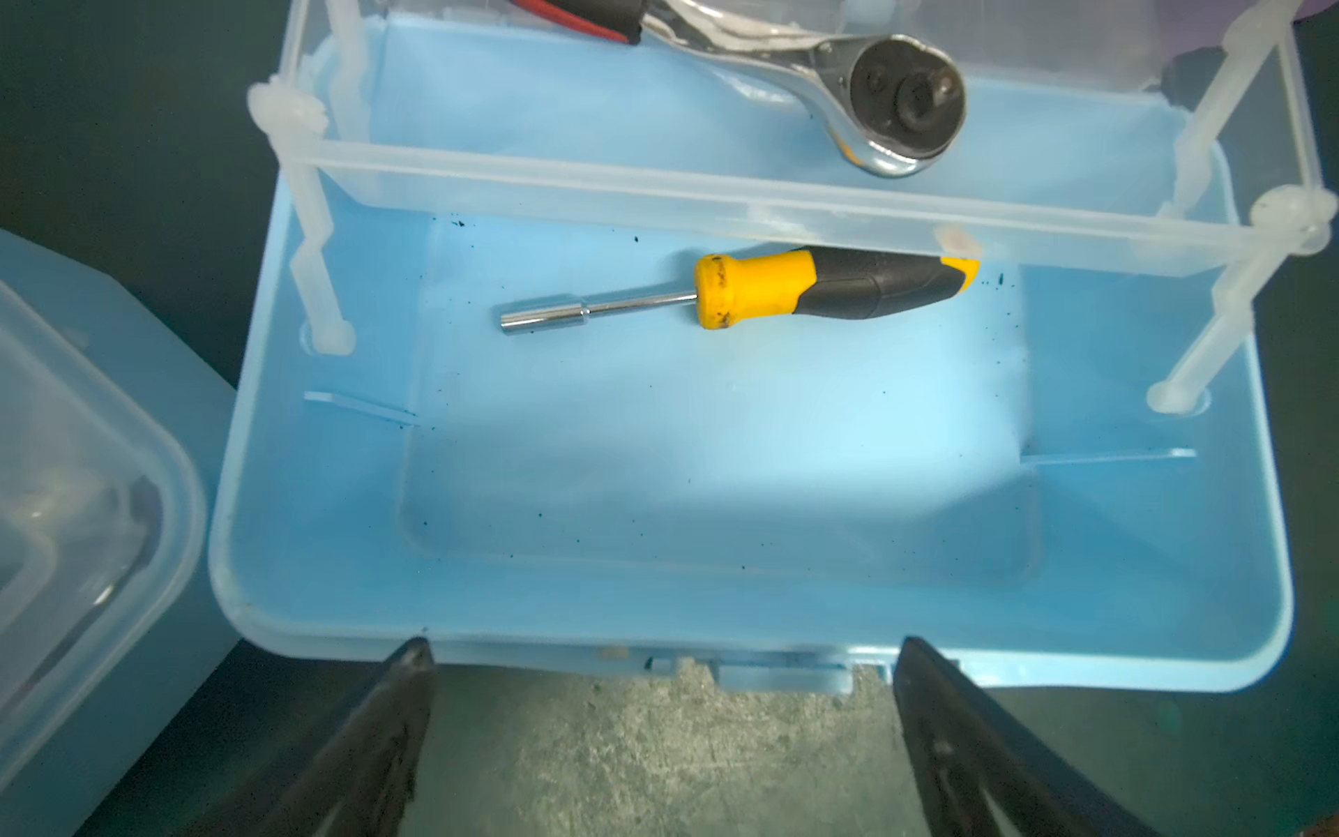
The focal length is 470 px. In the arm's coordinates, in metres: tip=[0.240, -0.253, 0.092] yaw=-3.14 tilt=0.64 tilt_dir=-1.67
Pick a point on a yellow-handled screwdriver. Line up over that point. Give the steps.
Yellow-handled screwdriver: at (811, 280)
Going straight down, the gripper lands at: (659, 648)
Offset right in the picture: about 0.060 m
Offset up in the picture: about 0.108 m
Picture right, in the arm's axes = (cos(yaw), sin(yaw)) = (cos(-3.14), sin(-3.14)) = (-1.000, -0.002)
Picture up, in the arm's axes = (-sin(yaw), cos(yaw)) = (0.002, -1.000)
Move = offset right * picture right + offset up * picture up = 0.060 * (-1.000, -0.002) + 0.108 * (0.002, -1.000) = (-0.060, -0.108) m
Goal = tip + move = (0.240, -0.253) + (-0.060, -0.108) = (0.180, -0.361) m
Distance to move = sqrt((-0.060)^2 + (-0.108)^2) = 0.124 m
Already lined up (within 0.02 m)? 0.124 >= 0.02, so no
